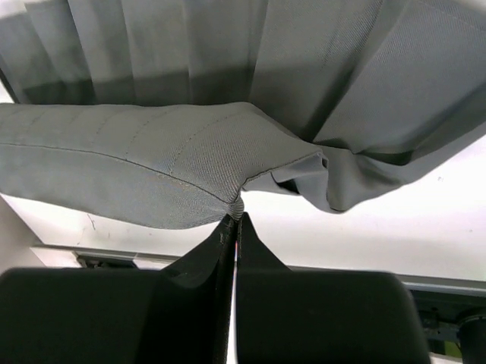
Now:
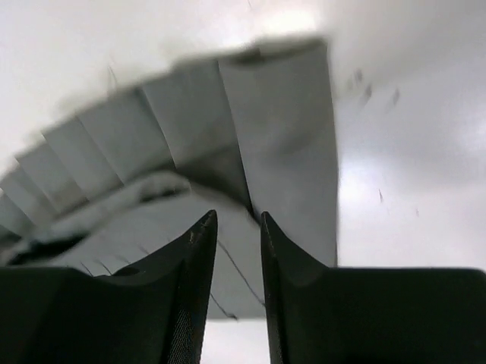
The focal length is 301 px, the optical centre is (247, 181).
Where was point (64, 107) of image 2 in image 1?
out of view
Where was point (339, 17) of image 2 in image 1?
out of view
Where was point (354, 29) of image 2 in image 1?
out of view
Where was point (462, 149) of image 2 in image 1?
out of view
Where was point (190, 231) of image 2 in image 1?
on the gripper
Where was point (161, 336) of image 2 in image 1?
on the gripper
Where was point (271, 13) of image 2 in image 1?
out of view
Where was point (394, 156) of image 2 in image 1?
out of view
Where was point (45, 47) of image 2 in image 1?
out of view
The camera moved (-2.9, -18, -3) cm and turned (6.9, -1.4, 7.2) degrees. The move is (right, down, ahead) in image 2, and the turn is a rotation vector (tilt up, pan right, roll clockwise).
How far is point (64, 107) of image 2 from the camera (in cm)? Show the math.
Same point in image 1: out of view, so can't triangulate
Estimated depth: about 24.5 cm
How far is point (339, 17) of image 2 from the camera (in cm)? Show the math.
Same point in image 1: out of view, so can't triangulate
Estimated depth: about 14.8 cm
